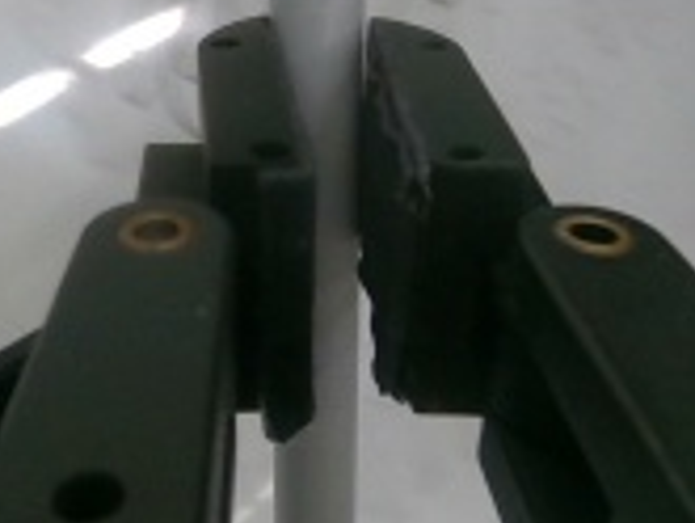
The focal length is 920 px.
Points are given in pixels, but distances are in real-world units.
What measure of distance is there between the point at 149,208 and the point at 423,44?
0.144ft

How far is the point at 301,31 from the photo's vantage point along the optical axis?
0.107m

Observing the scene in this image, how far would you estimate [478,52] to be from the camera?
26.5cm

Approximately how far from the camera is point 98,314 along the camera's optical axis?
6.9 centimetres

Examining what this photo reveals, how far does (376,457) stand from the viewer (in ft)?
0.740

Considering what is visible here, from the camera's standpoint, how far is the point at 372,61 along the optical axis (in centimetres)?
10.9

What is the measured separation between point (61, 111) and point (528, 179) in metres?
0.130

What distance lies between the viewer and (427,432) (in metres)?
0.236

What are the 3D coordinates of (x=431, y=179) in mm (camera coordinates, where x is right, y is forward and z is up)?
(8, 85, 8)

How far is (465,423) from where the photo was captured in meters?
0.243

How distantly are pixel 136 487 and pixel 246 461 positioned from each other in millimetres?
155

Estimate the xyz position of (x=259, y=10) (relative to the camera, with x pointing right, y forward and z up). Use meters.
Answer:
(-0.022, 0.221, 0.062)

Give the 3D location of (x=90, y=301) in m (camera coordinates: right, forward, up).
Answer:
(-0.020, 0.070, -0.003)

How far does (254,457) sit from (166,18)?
0.334 ft

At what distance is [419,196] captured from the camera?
89mm

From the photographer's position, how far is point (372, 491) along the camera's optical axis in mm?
224

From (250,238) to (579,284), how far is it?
0.030 metres

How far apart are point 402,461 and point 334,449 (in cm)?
11.0
